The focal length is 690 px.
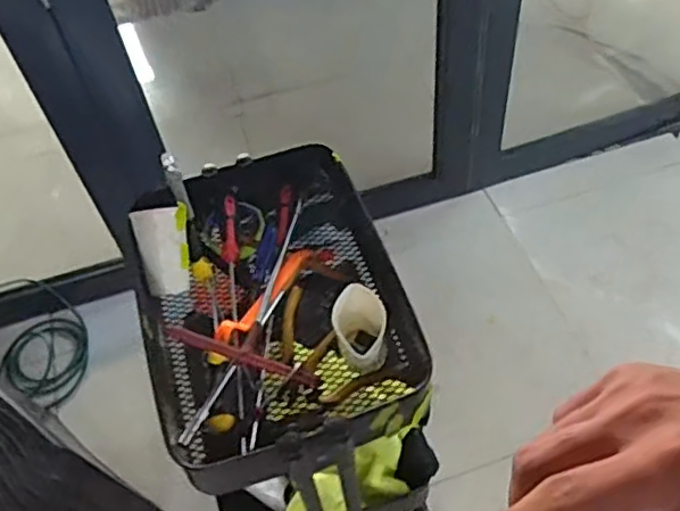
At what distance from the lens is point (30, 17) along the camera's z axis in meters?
1.243

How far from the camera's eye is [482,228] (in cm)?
180.2

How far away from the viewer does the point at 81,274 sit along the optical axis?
1773 mm

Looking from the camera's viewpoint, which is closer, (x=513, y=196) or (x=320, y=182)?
(x=320, y=182)

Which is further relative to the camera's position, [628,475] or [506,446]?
[506,446]

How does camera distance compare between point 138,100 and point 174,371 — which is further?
point 138,100

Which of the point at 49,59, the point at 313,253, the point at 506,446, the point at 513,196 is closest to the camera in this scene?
the point at 313,253

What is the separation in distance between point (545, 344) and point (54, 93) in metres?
1.229

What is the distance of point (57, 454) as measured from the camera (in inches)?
45.72

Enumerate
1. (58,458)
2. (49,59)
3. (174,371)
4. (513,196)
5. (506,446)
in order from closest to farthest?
1. (174,371)
2. (58,458)
3. (49,59)
4. (506,446)
5. (513,196)

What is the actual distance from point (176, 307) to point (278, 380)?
186 mm

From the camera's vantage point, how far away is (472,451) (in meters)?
1.678

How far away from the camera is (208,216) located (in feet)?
3.308

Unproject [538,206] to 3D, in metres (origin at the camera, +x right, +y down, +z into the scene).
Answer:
(0.526, -0.130, 1.822)

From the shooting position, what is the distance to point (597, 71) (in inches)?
86.22

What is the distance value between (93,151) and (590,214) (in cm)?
122.2

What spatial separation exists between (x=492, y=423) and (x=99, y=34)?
1.222m

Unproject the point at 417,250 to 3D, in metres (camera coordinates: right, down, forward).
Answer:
(0.197, -0.012, 1.745)

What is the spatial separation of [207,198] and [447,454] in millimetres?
988

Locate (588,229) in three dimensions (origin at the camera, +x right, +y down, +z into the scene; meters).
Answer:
(0.640, -0.068, 1.771)

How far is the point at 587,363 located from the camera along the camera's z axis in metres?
1.668

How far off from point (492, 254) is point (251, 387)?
105.1cm

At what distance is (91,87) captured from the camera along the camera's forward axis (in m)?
1.358
